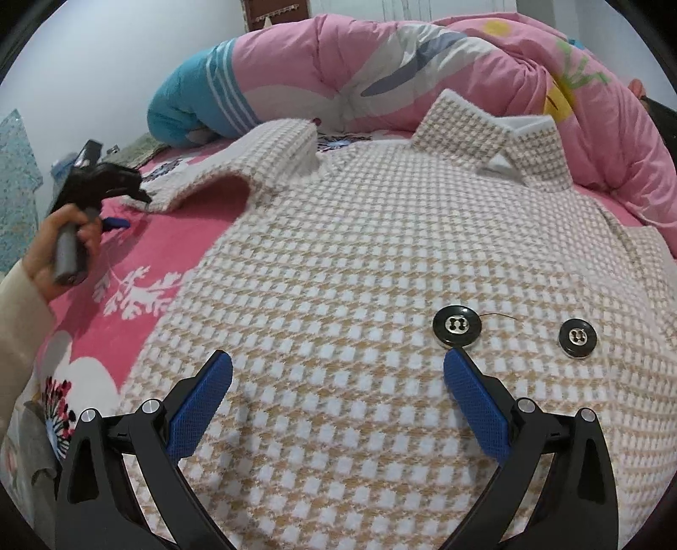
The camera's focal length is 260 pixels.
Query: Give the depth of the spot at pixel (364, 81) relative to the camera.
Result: 0.380 metres
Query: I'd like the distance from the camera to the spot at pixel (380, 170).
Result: 0.283 metres
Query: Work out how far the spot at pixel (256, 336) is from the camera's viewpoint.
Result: 0.139 metres
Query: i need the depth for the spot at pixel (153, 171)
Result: 0.520 metres
